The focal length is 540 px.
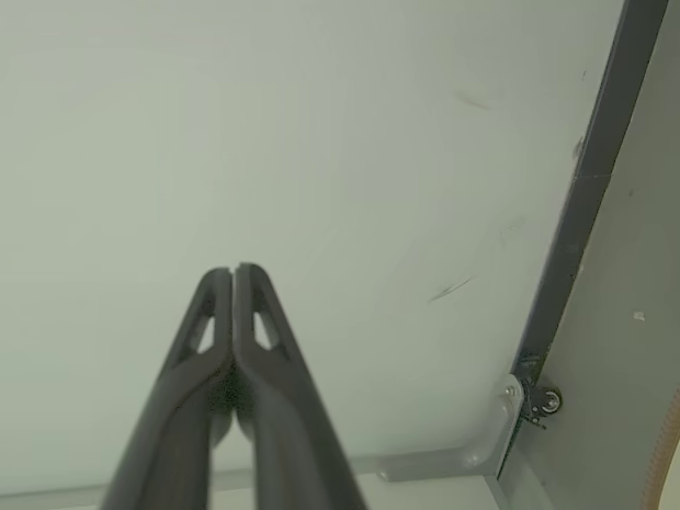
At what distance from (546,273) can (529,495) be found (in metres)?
0.371

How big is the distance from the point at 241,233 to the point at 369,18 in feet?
0.861

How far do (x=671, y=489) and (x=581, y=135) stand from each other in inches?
14.76

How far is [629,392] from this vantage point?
2.419ft

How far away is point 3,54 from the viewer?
0.450 meters

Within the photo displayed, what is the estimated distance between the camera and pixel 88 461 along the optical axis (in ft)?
2.610

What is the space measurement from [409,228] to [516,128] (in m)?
0.156

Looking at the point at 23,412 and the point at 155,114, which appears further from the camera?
the point at 23,412

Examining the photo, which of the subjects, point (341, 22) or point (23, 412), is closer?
point (341, 22)

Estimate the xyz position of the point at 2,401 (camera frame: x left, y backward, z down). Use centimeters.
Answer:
(47.4, -68.4, 21.2)

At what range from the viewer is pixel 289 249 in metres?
0.666

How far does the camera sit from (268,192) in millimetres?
615

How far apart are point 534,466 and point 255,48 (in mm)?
790

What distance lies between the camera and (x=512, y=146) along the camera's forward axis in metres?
0.666

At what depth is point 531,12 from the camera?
582 mm

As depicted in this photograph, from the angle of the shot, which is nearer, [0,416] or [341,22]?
[341,22]

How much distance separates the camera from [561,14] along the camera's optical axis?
0.593 meters

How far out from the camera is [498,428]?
0.884m

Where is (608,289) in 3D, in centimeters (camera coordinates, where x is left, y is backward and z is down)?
(-32.1, -75.4, 4.2)

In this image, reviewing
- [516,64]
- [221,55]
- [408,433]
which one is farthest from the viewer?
[408,433]

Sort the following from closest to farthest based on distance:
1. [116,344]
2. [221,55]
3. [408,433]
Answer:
[221,55] < [116,344] < [408,433]

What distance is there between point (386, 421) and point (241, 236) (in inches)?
17.12

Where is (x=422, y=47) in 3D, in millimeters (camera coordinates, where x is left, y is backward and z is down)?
(-79, -569, -205)
